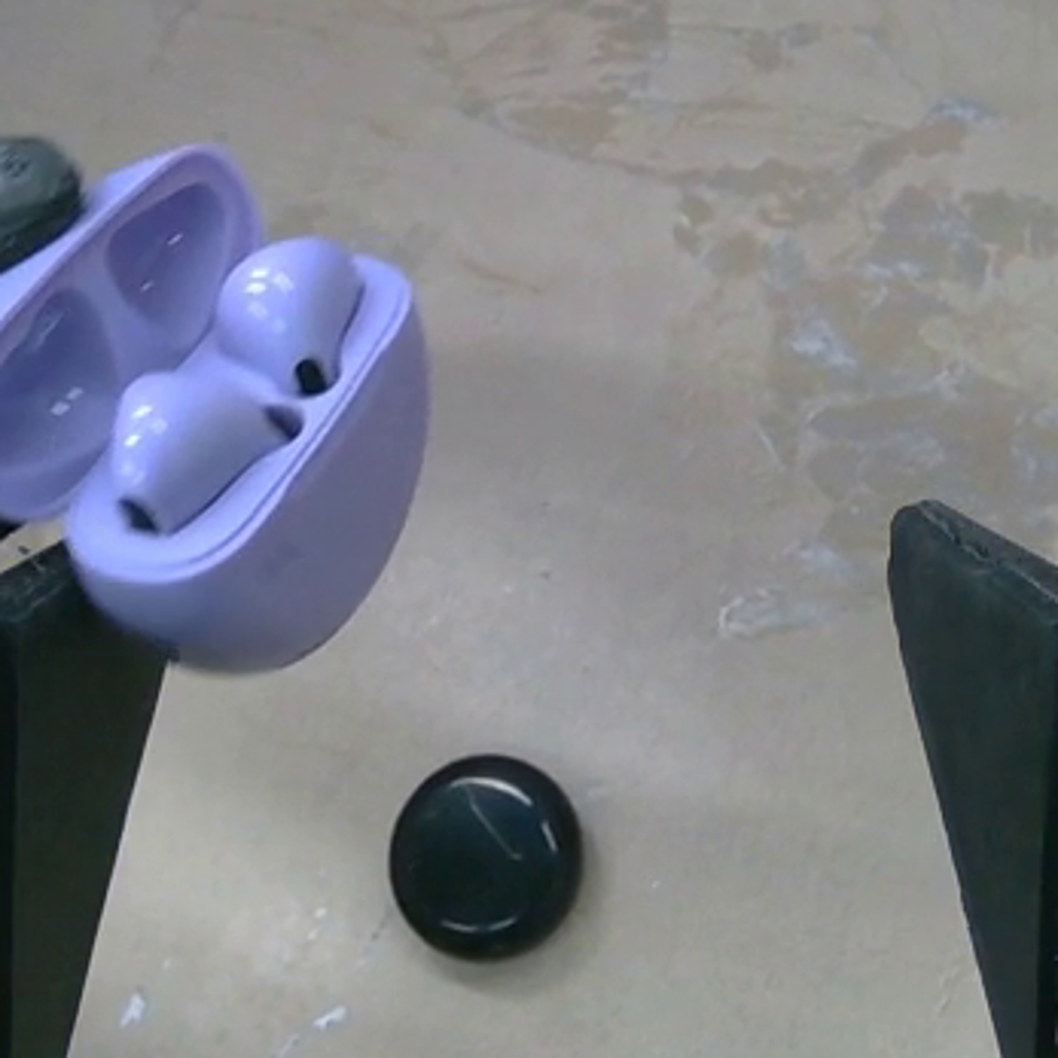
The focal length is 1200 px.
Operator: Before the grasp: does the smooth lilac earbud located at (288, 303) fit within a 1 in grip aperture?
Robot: Yes
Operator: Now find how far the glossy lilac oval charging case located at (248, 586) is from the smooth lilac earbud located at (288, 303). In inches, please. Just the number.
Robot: 1
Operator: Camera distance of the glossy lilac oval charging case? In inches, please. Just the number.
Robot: 4
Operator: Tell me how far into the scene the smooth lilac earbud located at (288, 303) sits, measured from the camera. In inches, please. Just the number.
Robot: 5
